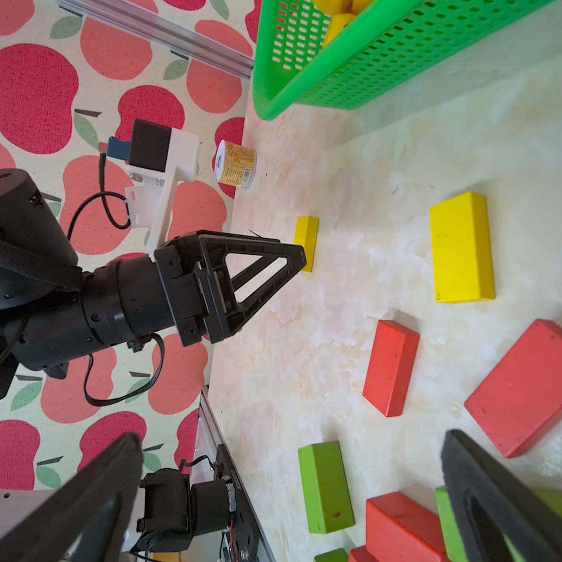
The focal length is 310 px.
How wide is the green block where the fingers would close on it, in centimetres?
About 4.0 cm.

